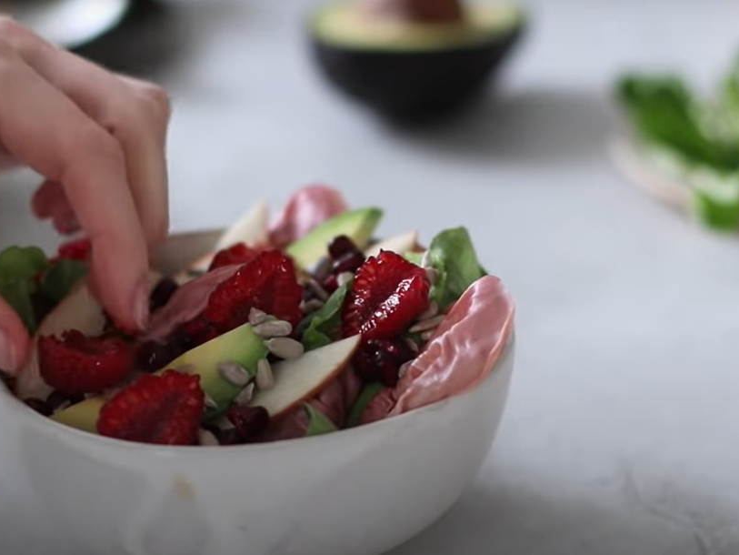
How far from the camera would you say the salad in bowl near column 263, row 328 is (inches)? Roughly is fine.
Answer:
Around 21 in.
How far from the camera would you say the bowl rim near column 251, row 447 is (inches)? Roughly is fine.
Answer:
Around 20 in.
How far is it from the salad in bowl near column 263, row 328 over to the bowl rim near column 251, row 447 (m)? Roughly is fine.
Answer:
Roughly 0.05 m in a straight line.
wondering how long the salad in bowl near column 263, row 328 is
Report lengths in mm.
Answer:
I make the salad in bowl near column 263, row 328 about 141 mm.
